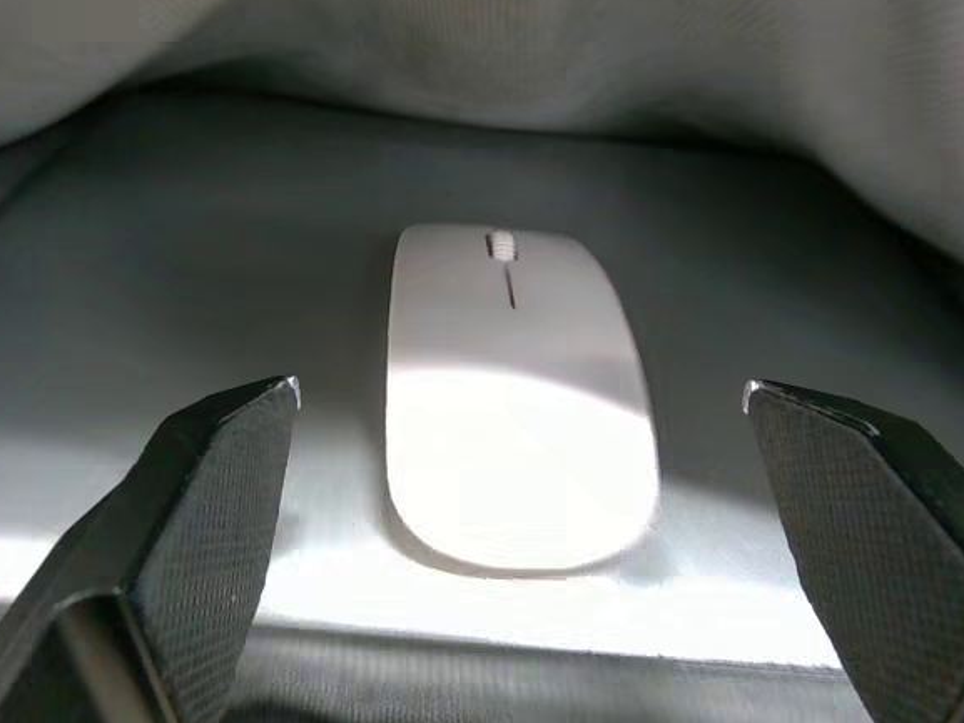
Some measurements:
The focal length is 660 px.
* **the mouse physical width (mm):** 55
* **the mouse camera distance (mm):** 135
